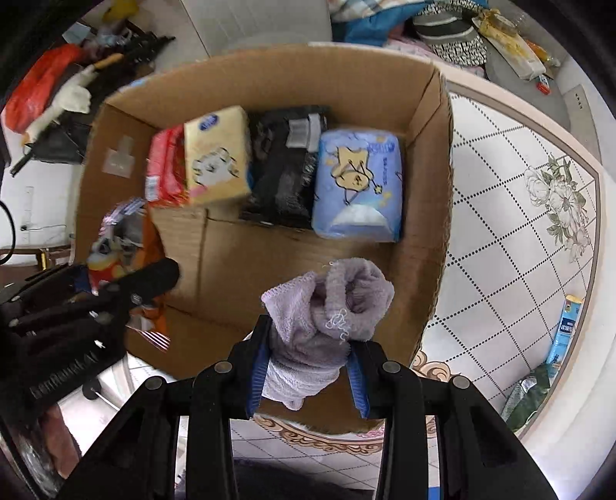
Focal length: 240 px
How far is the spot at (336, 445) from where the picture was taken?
Approx. 26.6 centimeters.
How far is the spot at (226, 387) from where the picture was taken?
Approx. 6.7 centimeters.
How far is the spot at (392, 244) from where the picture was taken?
Approx. 20.6 centimeters.
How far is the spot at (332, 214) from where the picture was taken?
Approx. 18.8 centimeters.
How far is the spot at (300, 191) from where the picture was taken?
Approx. 19.4 centimeters.
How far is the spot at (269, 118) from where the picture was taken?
Approx. 19.8 centimeters.
